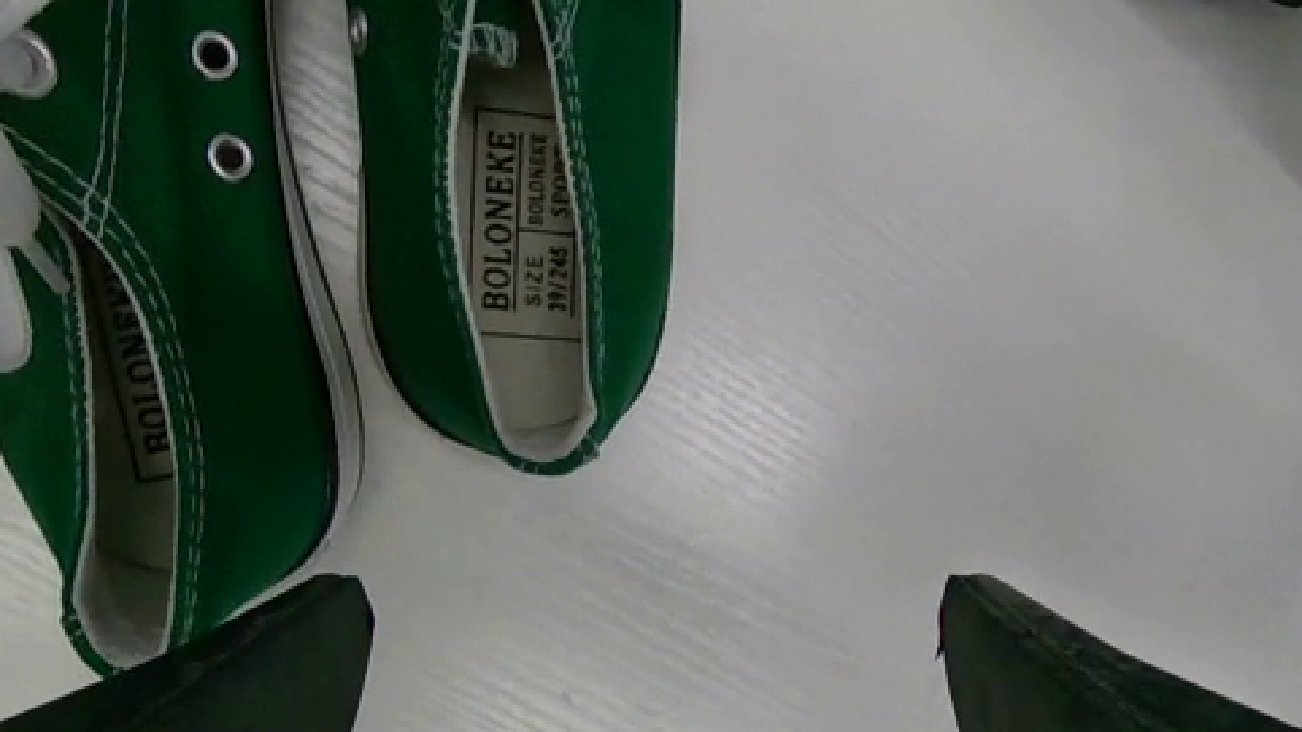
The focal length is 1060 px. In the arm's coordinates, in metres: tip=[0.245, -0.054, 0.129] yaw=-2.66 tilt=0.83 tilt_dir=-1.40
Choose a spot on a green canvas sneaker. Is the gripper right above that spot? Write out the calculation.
Green canvas sneaker: pixel (66, 95)
Going straight down, the gripper lands at: (514, 494)
Gap right in the image ≈ -0.078 m
Gap up in the image ≈ 0.073 m
Image right, in the arm's axes = (cos(yaw), sin(yaw)) = (cos(-2.66), sin(-2.66)) = (-0.886, -0.463)
Image up, in the arm's axes = (-sin(yaw), cos(yaw)) = (0.463, -0.886)
Move = gap right × image right + gap up × image up = -0.078 × (-0.886, -0.463) + 0.073 × (0.463, -0.886) = (0.103, -0.029) m
Goal = tip + move = (0.245, -0.054) + (0.103, -0.029) = (0.348, -0.083) m
Distance to move = √(0.103² + (-0.029)²) = 0.107 m
Lined up (within 0.02 m)? 0.107 ≥ 0.02, so no
